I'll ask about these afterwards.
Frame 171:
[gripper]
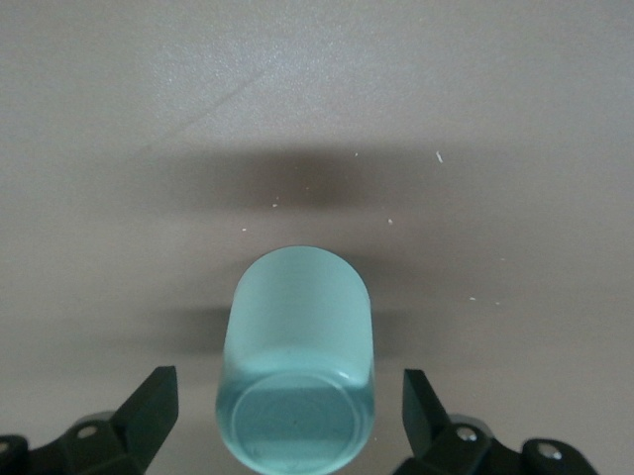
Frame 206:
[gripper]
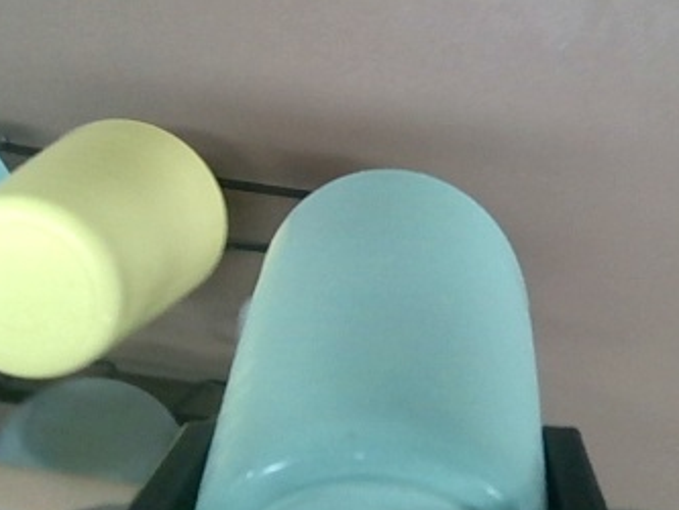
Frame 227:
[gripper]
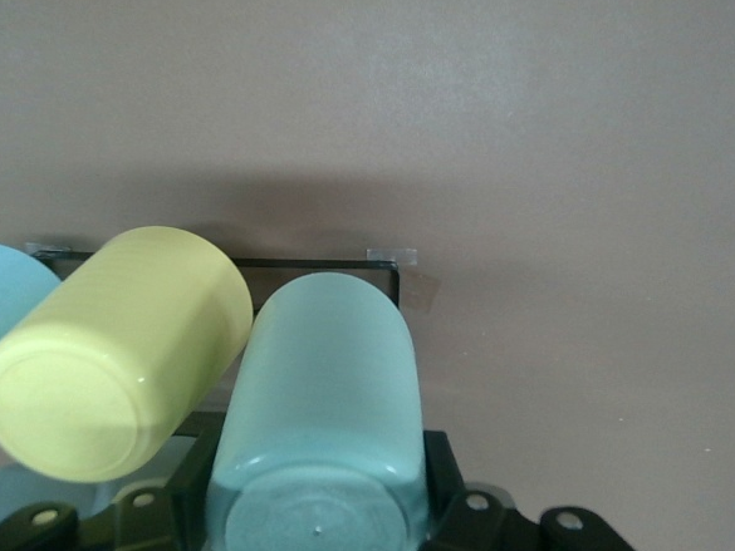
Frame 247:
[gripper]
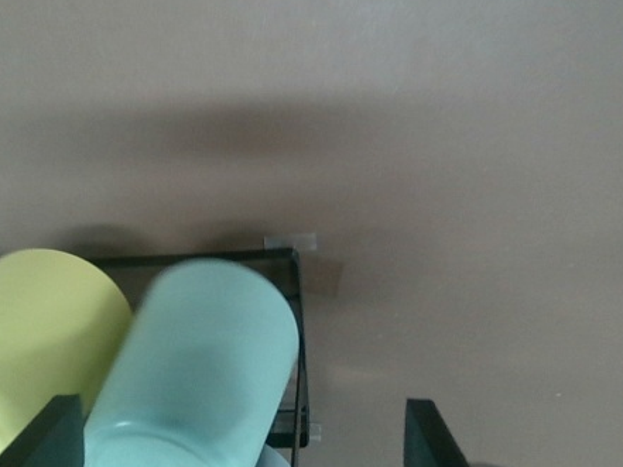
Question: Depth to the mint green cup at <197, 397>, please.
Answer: 17.6 centimetres

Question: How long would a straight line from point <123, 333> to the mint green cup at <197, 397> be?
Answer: 7.3 centimetres

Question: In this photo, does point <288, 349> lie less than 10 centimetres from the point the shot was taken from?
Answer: no

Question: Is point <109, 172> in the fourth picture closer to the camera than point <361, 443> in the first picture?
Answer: no

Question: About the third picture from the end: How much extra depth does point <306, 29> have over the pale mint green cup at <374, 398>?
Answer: 24.4 centimetres

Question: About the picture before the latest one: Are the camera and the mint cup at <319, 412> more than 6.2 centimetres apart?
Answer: yes

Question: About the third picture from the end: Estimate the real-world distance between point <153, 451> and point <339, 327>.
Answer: 20.3 centimetres

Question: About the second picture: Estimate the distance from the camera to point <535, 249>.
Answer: 38.5 centimetres

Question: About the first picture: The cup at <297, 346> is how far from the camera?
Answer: 12.7 centimetres

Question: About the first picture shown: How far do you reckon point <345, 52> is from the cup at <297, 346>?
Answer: 12.9 centimetres

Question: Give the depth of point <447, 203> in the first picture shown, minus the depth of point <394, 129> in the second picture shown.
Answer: -18.4 centimetres

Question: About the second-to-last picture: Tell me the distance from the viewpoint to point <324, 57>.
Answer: 26.4 centimetres

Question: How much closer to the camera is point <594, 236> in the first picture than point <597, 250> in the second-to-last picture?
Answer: 9.8 centimetres

